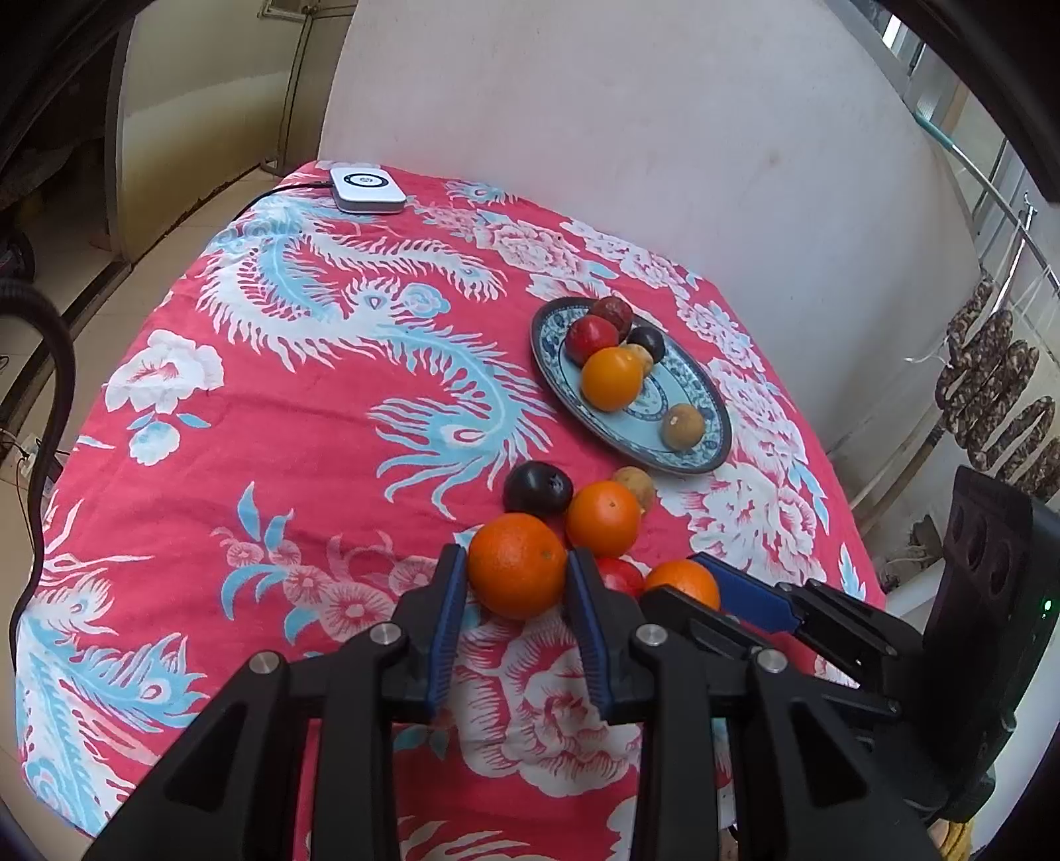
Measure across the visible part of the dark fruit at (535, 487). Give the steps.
Real size ≈ 2.7 cm
Opposite edges: (504, 482), (572, 494)
Size in the image = √((572 − 504)² + (494 − 482)²) = 69 px
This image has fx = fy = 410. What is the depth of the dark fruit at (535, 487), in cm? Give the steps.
Depth = focal length × real size ÷ size in the image = 410 × 2.7 ÷ 69 = 16.0 cm
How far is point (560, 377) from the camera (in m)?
0.22
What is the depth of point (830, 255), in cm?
44.5
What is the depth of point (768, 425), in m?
0.31
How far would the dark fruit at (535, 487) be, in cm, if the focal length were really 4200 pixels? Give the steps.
Depth = focal length × real size ÷ size in the image = 4200 × 2.7 ÷ 69 = 164.3 cm
